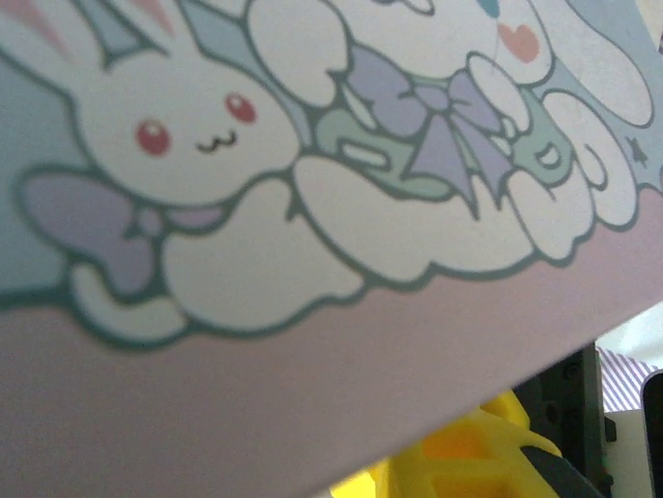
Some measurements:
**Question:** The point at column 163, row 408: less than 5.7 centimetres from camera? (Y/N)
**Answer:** Y

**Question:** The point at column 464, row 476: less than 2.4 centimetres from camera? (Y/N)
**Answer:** N

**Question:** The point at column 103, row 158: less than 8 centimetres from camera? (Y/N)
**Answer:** Y

